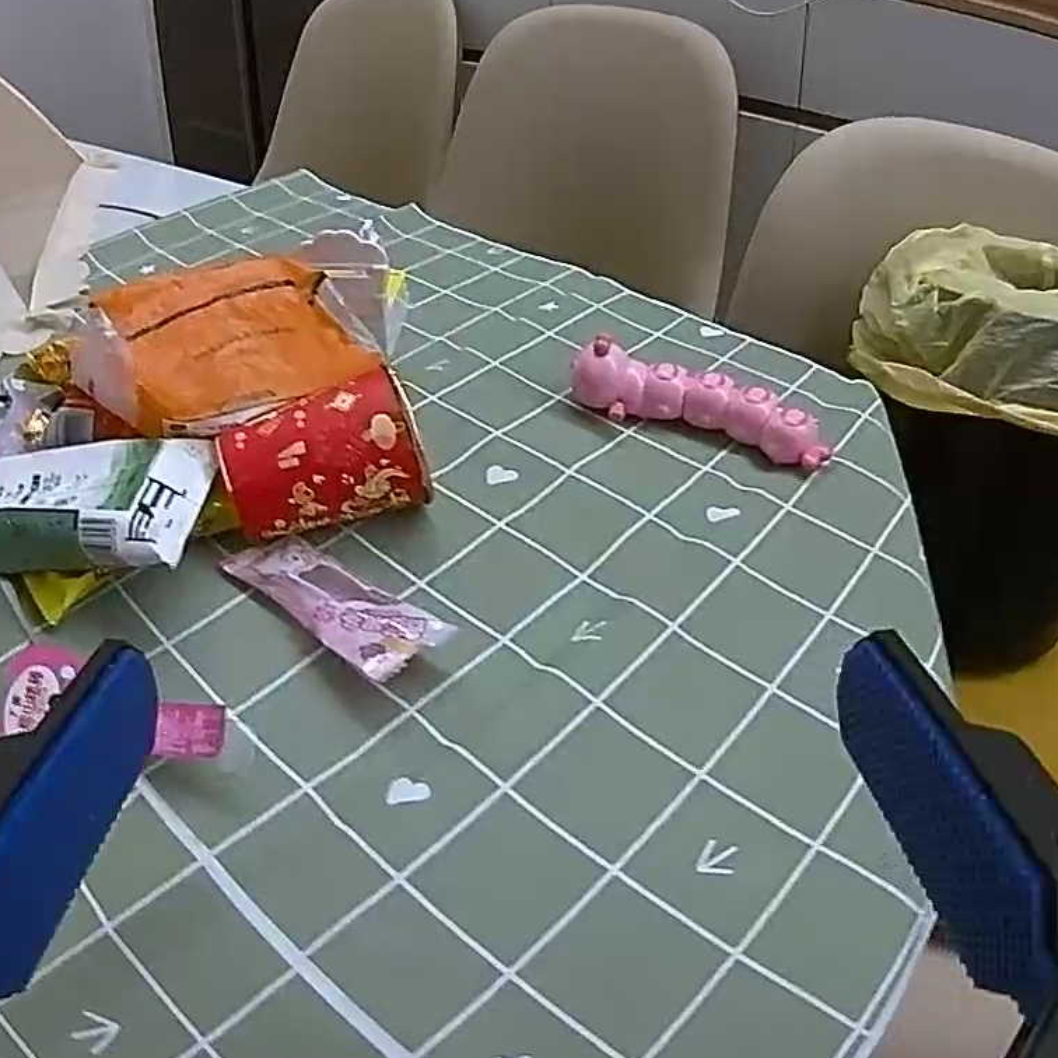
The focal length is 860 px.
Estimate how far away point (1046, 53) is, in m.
0.792
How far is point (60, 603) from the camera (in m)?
0.326
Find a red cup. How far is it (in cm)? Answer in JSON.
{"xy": [325, 452], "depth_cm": 35.3}
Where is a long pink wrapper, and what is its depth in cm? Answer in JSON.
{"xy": [349, 615], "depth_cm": 31.8}
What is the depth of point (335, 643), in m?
0.309
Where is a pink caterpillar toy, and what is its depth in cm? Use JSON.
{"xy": [696, 407], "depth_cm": 43.8}
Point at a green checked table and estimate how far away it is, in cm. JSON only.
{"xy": [503, 851], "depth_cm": 25.4}
